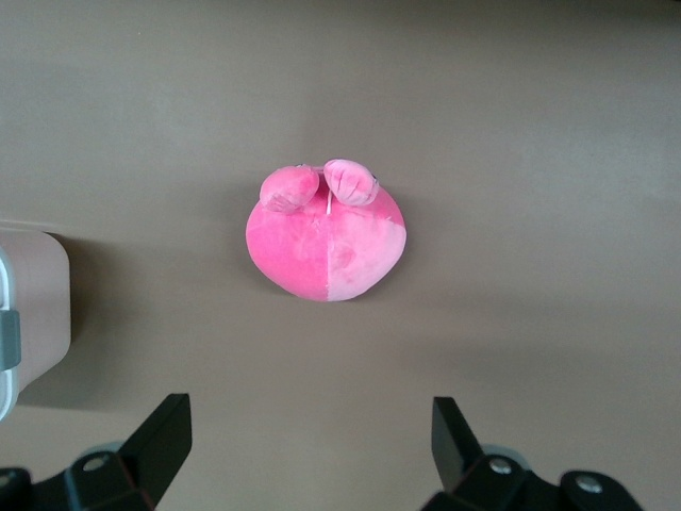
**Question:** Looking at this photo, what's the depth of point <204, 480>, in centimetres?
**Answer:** Around 62.1 centimetres.

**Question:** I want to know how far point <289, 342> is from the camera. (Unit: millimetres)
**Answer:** 587 millimetres.

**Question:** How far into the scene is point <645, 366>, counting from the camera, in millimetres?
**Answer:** 586 millimetres.

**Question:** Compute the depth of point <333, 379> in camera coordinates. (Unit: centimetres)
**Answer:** That's 59.4 centimetres.

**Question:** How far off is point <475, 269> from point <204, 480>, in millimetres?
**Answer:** Around 511 millimetres.

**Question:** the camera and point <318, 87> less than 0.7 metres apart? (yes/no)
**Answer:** Yes.

